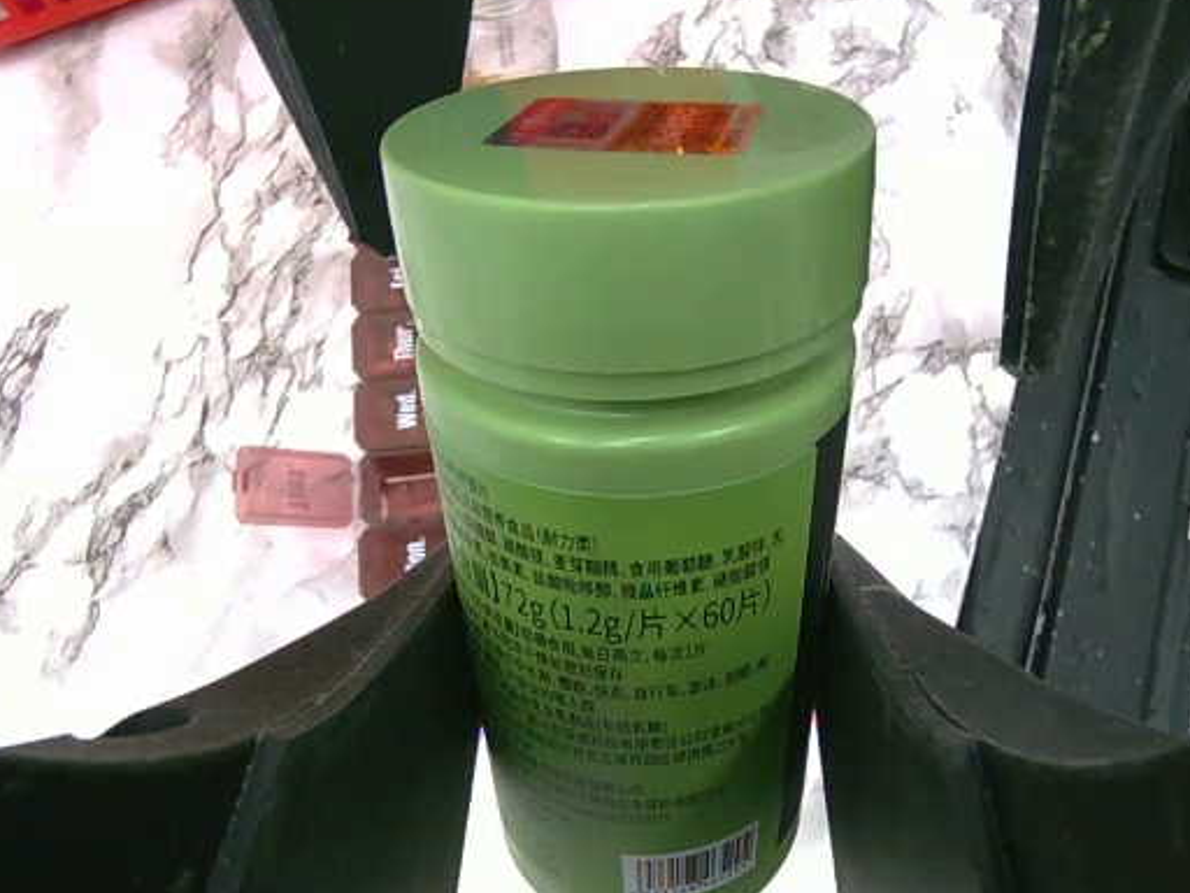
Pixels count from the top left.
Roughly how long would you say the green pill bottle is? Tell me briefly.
Physically, the green pill bottle is about 112 mm in length.
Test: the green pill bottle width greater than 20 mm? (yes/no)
yes
